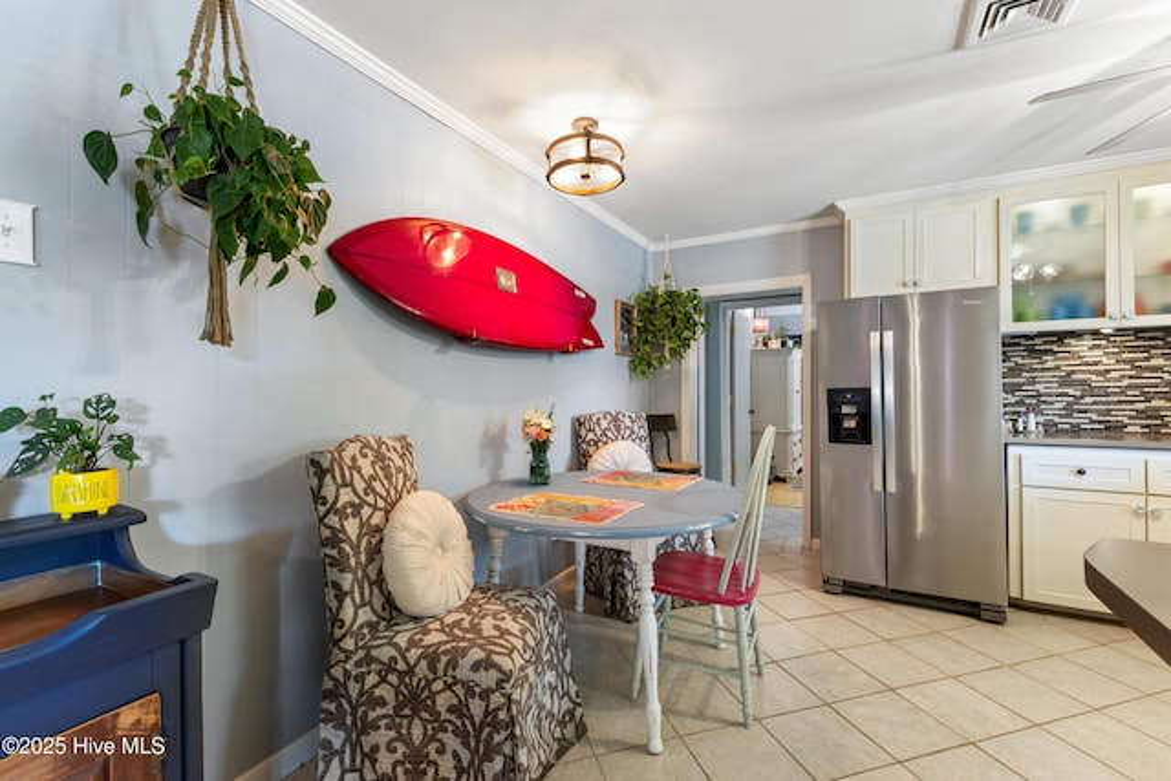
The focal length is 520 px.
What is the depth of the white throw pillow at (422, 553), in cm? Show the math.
Opposite edges: (427, 489), (427, 618)
Physical span ~ 38.9 cm
Span in pixels = 618 - 489 = 129 px
Depth = focal length * physical span / span in pixels = 520 * 38.9 / 129 = 156.8 cm
